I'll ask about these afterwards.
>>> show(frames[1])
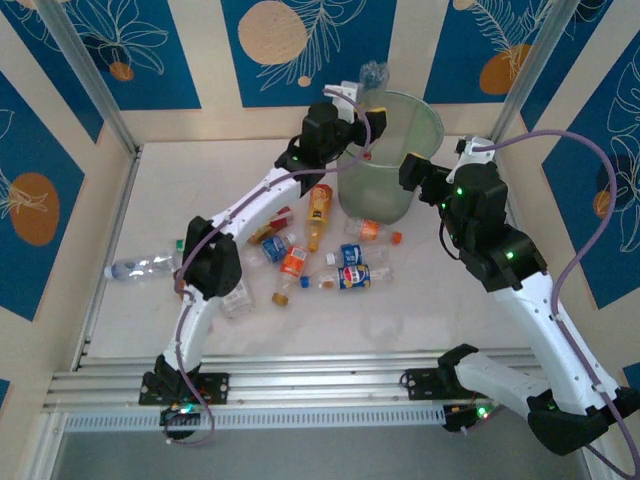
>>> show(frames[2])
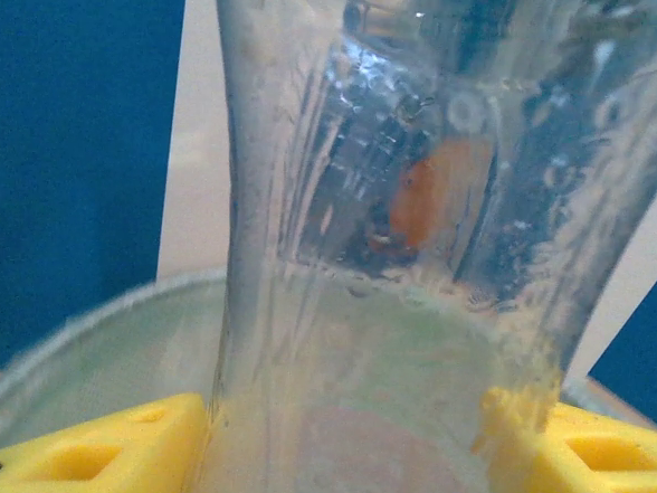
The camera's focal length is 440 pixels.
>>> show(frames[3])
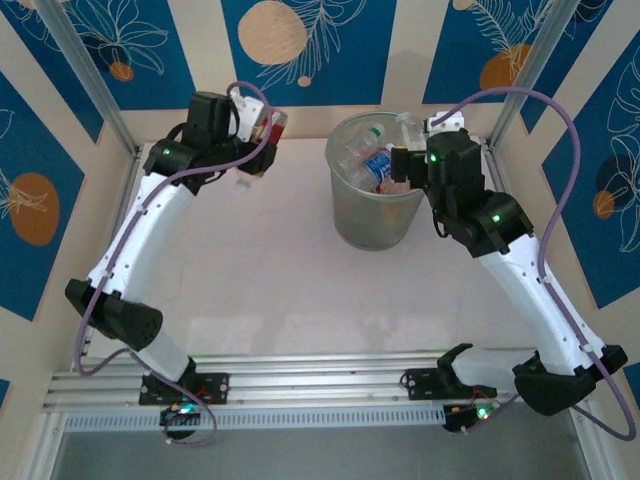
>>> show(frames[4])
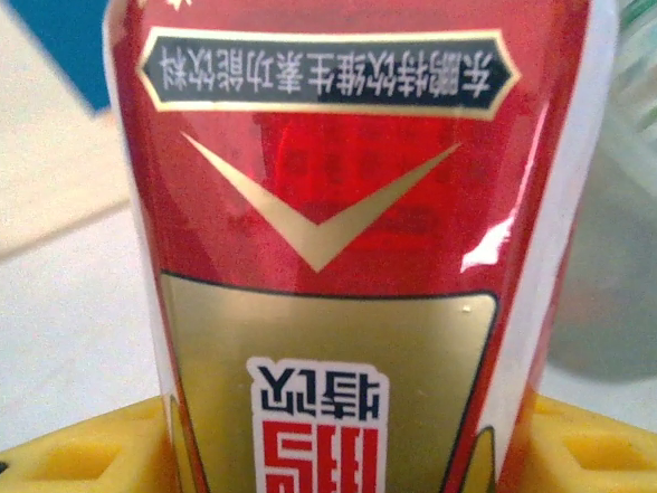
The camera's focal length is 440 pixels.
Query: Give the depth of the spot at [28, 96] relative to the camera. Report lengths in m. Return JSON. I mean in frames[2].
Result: {"result_m": 0.241}
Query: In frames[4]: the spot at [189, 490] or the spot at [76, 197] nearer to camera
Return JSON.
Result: {"result": "spot at [189, 490]"}
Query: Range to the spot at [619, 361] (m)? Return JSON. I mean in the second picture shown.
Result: {"result_m": 0.478}
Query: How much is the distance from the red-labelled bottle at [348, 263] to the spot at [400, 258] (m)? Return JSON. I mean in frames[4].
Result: {"result_m": 0.007}
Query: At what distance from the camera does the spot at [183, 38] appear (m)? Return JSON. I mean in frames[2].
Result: {"result_m": 0.274}
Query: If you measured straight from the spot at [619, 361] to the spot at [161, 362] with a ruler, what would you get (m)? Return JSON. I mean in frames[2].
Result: {"result_m": 0.491}
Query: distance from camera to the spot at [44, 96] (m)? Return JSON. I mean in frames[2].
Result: {"result_m": 0.245}
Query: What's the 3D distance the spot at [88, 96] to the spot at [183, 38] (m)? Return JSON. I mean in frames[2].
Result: {"result_m": 0.067}
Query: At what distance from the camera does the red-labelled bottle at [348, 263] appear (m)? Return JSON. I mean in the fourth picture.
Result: {"result_m": 0.058}
